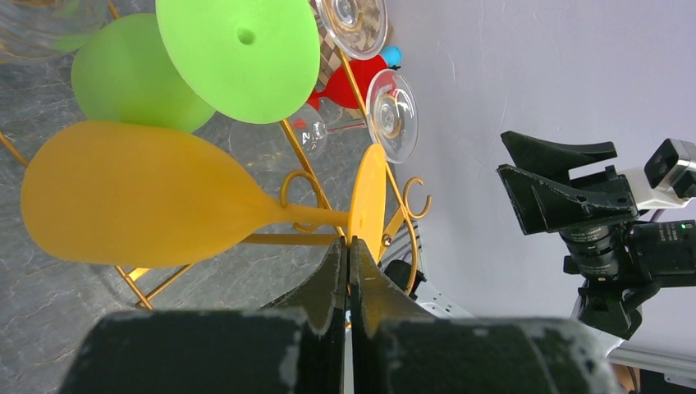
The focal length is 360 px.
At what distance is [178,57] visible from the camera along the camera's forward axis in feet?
0.435

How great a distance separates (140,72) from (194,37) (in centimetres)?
7.1

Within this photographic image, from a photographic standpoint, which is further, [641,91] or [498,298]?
[498,298]

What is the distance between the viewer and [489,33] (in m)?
0.755

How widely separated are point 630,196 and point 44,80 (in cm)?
60.4

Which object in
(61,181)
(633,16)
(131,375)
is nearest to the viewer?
(131,375)

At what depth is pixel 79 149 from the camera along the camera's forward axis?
169mm

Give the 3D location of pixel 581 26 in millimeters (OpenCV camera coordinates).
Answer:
(427, -323, 661)

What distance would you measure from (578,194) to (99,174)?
0.382 metres

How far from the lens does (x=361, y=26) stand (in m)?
0.246

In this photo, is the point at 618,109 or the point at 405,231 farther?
the point at 405,231

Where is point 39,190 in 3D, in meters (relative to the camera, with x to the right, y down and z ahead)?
(-0.148, -0.004, 0.166)

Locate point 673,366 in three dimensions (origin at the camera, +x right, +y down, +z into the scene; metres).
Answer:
(0.623, 0.328, 0.689)

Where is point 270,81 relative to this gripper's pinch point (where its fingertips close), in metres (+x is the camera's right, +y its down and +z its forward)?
(-0.036, -0.072, 0.013)

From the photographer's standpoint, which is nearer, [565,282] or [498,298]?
[565,282]

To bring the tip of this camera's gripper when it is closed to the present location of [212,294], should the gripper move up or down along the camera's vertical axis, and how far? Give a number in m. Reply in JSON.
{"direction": "down", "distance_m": 0.118}

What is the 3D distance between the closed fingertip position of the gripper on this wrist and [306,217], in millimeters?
27

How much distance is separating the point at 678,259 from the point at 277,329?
0.479 meters

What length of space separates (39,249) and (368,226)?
383mm

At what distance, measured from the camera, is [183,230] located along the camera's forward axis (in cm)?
16.6

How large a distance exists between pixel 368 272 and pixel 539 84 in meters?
0.772

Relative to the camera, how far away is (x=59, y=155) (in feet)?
0.551

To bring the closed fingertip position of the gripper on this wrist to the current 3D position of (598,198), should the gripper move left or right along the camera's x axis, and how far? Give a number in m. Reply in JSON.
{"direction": "right", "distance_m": 0.241}

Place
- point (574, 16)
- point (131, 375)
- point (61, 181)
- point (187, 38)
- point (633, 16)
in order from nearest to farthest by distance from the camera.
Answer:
point (131, 375) < point (187, 38) < point (61, 181) < point (633, 16) < point (574, 16)

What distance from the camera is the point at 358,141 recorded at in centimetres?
79.2

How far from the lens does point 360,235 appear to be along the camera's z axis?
0.505 feet

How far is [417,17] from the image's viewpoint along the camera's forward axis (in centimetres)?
83.6
